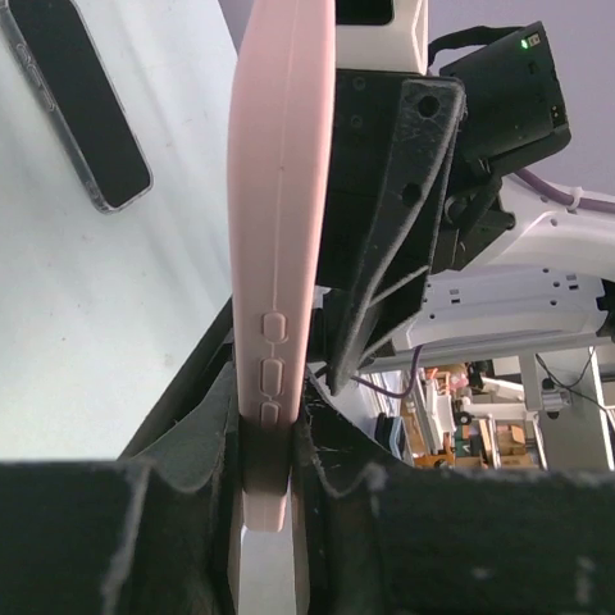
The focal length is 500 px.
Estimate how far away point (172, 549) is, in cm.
5.2
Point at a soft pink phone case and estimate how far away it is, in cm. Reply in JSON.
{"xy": [282, 112], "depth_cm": 6.2}
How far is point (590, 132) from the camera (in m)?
0.626
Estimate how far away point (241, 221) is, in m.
0.069
